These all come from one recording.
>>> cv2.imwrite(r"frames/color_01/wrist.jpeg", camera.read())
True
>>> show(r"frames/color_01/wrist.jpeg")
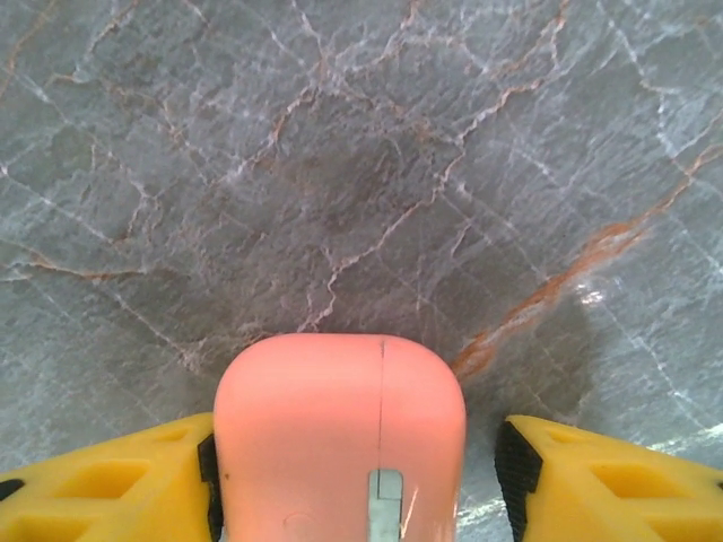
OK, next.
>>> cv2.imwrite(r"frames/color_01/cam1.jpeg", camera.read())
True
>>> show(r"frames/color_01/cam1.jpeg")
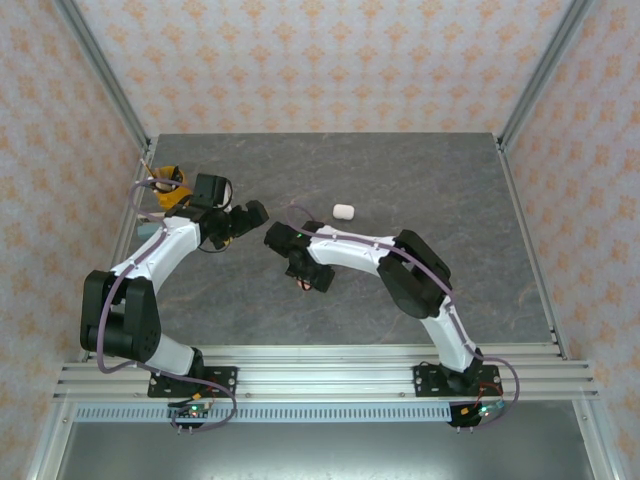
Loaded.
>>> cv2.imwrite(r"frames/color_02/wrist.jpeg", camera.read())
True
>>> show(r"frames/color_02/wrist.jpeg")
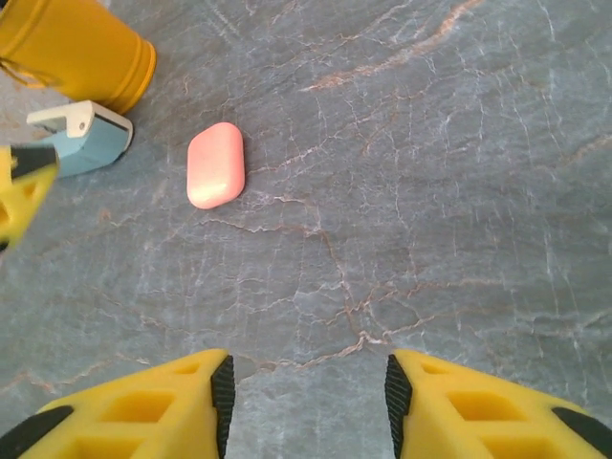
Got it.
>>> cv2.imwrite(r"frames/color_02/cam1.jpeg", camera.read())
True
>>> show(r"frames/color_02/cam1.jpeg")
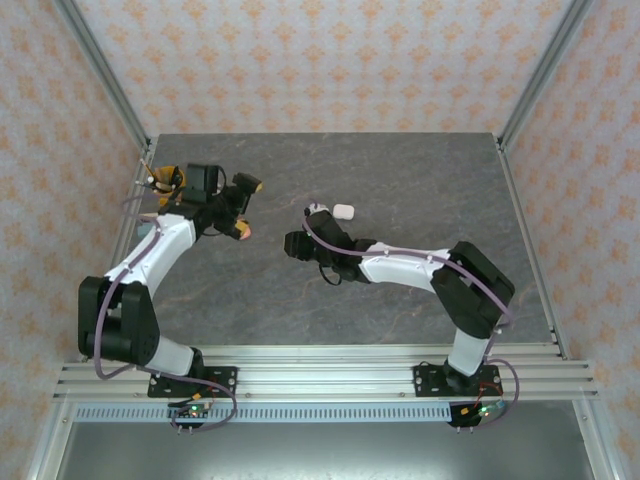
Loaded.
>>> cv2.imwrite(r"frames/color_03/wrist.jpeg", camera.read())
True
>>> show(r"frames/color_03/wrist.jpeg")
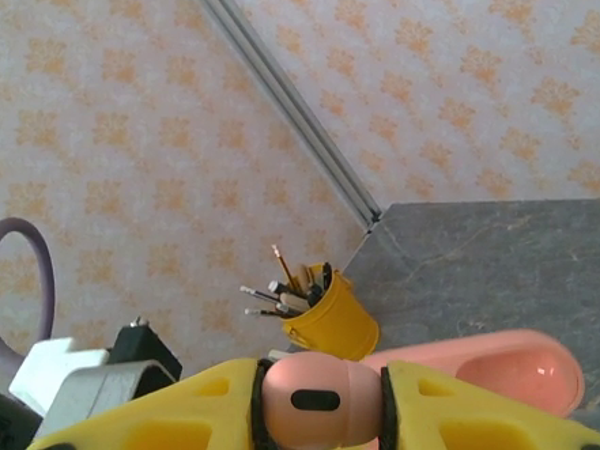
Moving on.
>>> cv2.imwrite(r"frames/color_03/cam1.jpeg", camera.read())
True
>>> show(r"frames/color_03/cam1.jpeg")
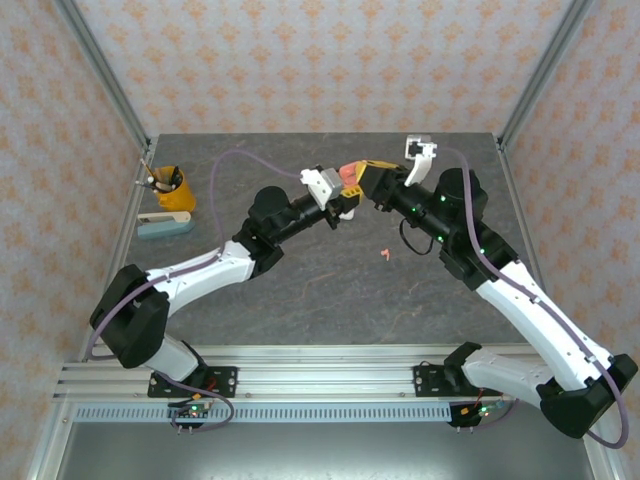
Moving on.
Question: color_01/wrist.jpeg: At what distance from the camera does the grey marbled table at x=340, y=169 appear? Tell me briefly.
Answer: 3.1 in, roughly.

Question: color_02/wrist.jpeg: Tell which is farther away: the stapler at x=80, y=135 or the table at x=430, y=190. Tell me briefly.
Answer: Probably the stapler.

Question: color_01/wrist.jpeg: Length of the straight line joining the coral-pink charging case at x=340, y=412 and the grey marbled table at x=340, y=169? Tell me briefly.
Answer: approx 1.6 in

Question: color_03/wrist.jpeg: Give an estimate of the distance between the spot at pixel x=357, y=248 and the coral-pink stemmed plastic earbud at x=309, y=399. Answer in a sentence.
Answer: I get 36.9 in.

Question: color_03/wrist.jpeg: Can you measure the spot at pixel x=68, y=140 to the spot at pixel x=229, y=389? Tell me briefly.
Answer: Estimated: 28.0 in.

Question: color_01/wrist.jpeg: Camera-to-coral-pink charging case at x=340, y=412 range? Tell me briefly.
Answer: Maybe 2.8 in.

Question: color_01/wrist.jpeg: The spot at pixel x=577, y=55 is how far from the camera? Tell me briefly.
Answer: About 2.8 in from the camera.

